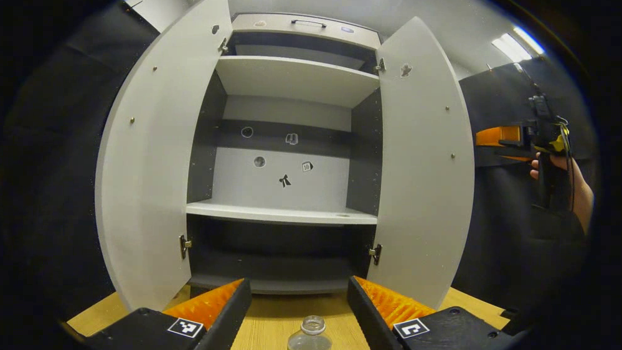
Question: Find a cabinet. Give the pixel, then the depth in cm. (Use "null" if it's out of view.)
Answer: x=283, y=215, 40.4 centimetres

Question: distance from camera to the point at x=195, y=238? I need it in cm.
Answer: 41.9

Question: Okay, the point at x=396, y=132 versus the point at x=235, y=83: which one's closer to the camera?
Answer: point at x=396, y=132

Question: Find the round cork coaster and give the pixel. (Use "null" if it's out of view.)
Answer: null

